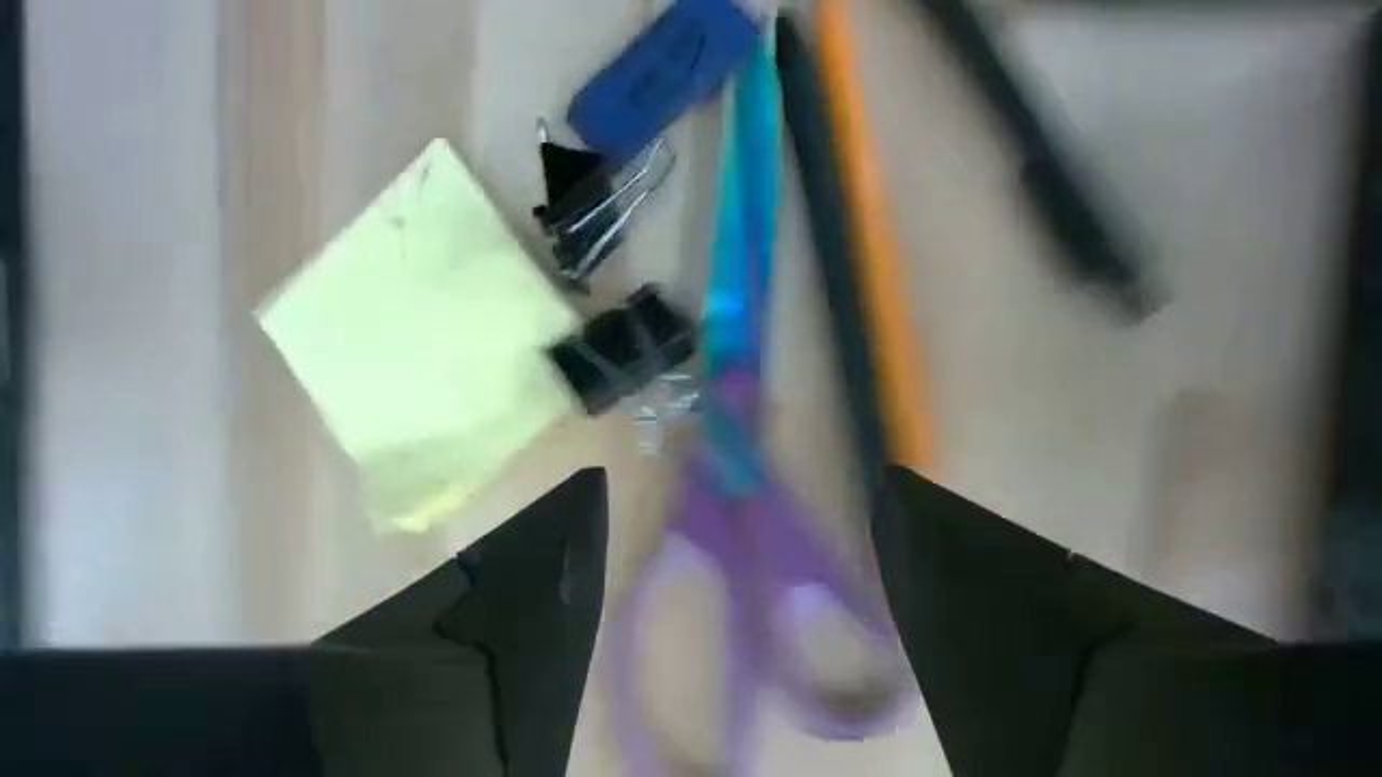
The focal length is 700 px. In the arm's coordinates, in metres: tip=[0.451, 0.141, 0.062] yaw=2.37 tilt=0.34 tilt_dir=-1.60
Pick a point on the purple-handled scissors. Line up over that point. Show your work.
Purple-handled scissors: at (735, 467)
Going straight down, the gripper lands at: (797, 428)
Offset right in the picture ≈ -0.015 m
Offset up in the picture ≈ -0.010 m
Picture right, in the arm's axes = (cos(yaw), sin(yaw)) = (cos(2.37), sin(2.37)) = (-0.717, 0.697)
Picture up, in the arm's axes = (-sin(yaw), cos(yaw)) = (-0.697, -0.717)
Move = offset right × picture right + offset up × picture up = -0.015 × (-0.717, 0.697) + (-0.010) × (-0.697, -0.717) = (0.018, -0.003) m
Goal = tip + move = (0.451, 0.141) + (0.018, -0.003) = (0.469, 0.138) m
Distance to move = √(0.018² + (-0.003)²) = 0.018 m
Already lined up (within 0.02 m)? 0.018 < 0.02, so yes
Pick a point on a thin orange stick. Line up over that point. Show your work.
Thin orange stick: at (866, 257)
Going straight down, the gripper lands at: (797, 428)
Offset right in the picture ≈ 0.018 m
Offset up in the picture ≈ 0.044 m
Picture right, in the arm's axes = (cos(yaw), sin(yaw)) = (cos(2.37), sin(2.37)) = (-0.717, 0.697)
Picture up, in the arm's axes = (-sin(yaw), cos(yaw)) = (-0.697, -0.717)
Move = offset right × picture right + offset up × picture up = 0.018 × (-0.717, 0.697) + 0.044 × (-0.697, -0.717) = (-0.044, -0.019) m
Goal = tip + move = (0.451, 0.141) + (-0.044, -0.019) = (0.407, 0.122) m
Distance to move = √((-0.044)² + (-0.019)²) = 0.048 m
Already lined up (within 0.02 m)? 0.048 ≥ 0.02, so no
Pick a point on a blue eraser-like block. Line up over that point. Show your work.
Blue eraser-like block: at (657, 63)
Going straight down, the gripper lands at: (797, 428)
Offset right in the picture ≈ -0.032 m
Offset up in the picture ≈ 0.089 m
Picture right, in the arm's axes = (cos(yaw), sin(yaw)) = (cos(2.37), sin(2.37)) = (-0.717, 0.697)
Picture up, in the arm's axes = (-sin(yaw), cos(yaw)) = (-0.697, -0.717)
Move = offset right × picture right + offset up × picture up = -0.032 × (-0.717, 0.697) + 0.089 × (-0.697, -0.717) = (-0.039, -0.086) m
Goal = tip + move = (0.451, 0.141) + (-0.039, -0.086) = (0.412, 0.055) m
Distance to move = √((-0.039)² + (-0.086)²) = 0.094 m
Already lined up (within 0.02 m)? 0.094 ≥ 0.02, so no
